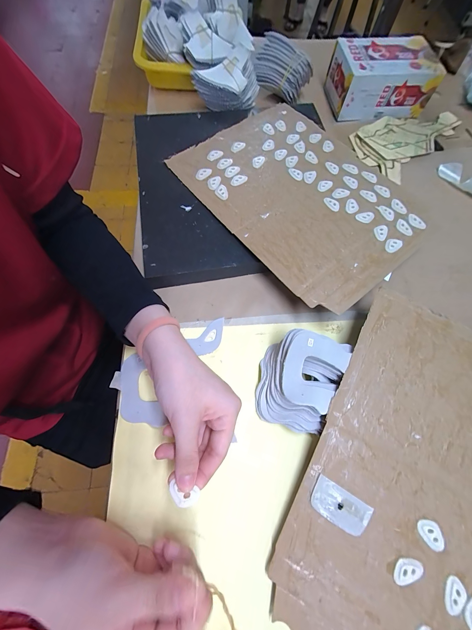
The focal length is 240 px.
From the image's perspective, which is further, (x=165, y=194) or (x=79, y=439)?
(x=79, y=439)

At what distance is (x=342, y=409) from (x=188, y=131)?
436 millimetres

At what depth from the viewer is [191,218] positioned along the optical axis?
1.051 ft

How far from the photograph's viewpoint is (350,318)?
308 mm

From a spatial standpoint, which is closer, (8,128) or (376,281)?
(8,128)

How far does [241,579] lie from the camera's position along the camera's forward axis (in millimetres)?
213

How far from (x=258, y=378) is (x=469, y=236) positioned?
1.166 ft

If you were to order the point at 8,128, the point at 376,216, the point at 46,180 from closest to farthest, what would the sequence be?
the point at 8,128 → the point at 46,180 → the point at 376,216

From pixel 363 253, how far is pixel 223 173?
220 mm

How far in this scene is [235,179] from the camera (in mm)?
336

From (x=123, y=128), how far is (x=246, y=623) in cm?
179.9

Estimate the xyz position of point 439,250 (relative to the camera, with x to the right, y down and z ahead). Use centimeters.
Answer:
(27.1, -8.6, 32.1)

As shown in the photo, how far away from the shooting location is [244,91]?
374mm

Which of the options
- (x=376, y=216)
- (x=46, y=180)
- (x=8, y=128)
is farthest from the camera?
(x=376, y=216)

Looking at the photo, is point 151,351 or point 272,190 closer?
point 151,351

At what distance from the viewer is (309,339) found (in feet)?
0.80

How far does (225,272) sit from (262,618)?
329 millimetres

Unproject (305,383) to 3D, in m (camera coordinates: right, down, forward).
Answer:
(0.070, 0.069, 0.243)

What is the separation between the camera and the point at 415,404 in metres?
0.24

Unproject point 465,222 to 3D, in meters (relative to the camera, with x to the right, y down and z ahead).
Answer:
(0.323, -0.131, 0.339)

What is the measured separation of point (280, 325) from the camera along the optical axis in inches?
11.80

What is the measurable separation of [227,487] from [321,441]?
0.346 feet

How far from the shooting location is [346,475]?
224 mm
